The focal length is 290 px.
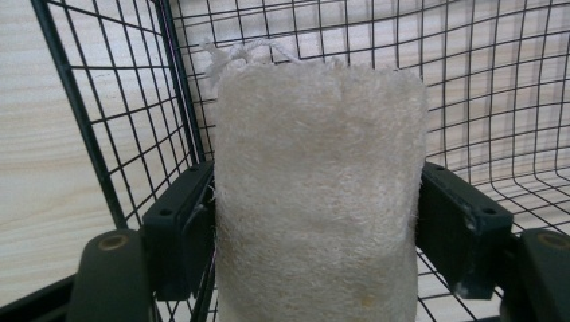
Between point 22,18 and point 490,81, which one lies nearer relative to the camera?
point 22,18

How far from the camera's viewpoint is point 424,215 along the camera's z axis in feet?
0.280

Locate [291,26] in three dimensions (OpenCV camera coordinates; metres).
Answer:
(0.003, -0.066, 0.141)

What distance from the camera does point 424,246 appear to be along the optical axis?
85 millimetres

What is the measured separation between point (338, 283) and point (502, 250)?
0.128 ft

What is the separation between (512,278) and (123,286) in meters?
0.081

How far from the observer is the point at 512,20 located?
5.83 inches

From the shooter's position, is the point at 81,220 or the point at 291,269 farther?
the point at 81,220

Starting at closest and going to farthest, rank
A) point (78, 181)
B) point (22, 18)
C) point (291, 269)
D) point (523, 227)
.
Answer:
point (291, 269)
point (22, 18)
point (78, 181)
point (523, 227)

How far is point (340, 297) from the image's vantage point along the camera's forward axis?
74mm

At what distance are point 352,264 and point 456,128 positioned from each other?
5.01 inches

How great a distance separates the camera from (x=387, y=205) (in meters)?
0.072

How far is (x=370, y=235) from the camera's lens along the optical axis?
72mm

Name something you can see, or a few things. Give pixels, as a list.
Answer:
- twisted white cotton-like string [235,54]

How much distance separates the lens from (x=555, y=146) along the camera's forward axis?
6.71 inches

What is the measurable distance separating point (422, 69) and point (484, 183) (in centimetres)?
8.1

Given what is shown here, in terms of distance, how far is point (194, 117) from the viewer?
0.146m

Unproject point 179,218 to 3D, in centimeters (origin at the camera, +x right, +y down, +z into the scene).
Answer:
(-2.4, 1.3, 6.7)
